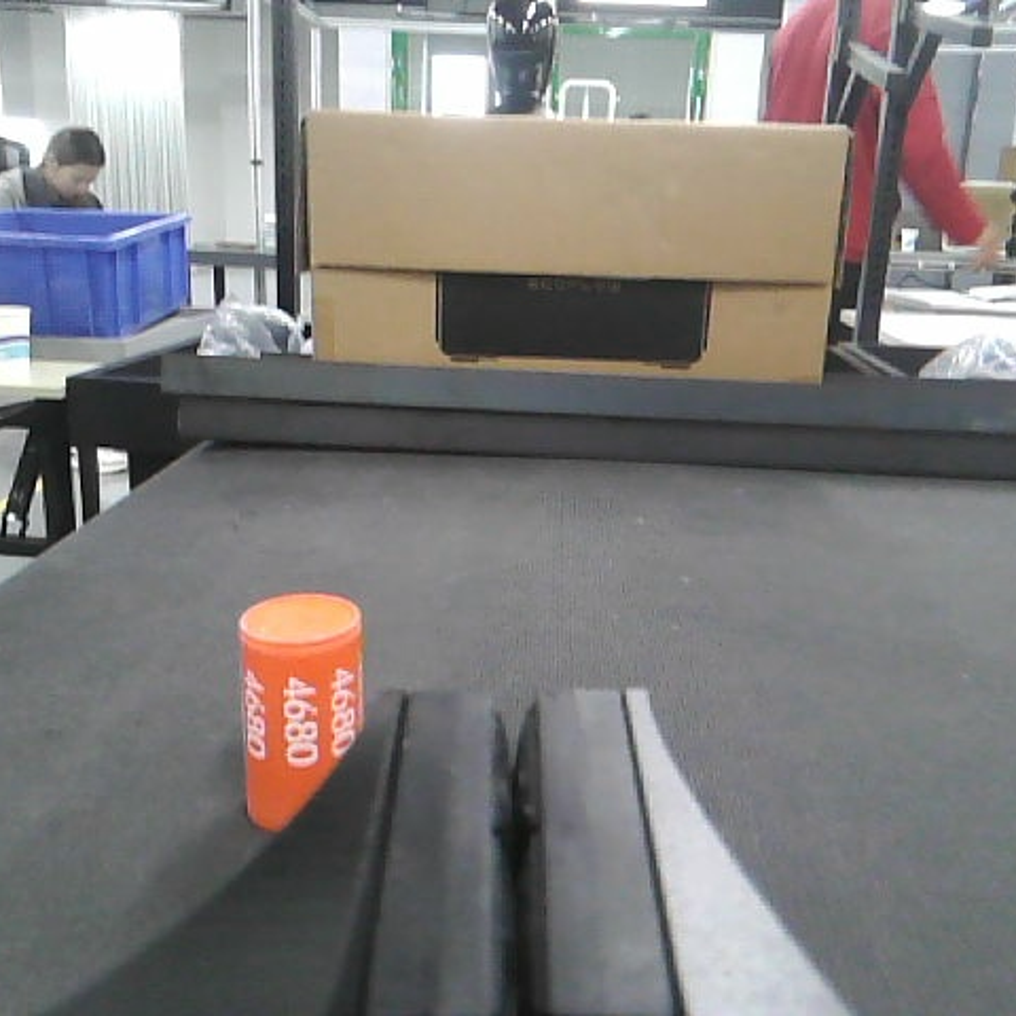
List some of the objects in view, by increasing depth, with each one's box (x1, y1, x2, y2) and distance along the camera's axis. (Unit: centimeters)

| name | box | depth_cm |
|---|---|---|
| paper cup | [239, 593, 364, 832] | 38.2 |
| cardboard box | [307, 112, 849, 381] | 91.4 |
| glossy black object | [436, 273, 711, 364] | 93.7 |

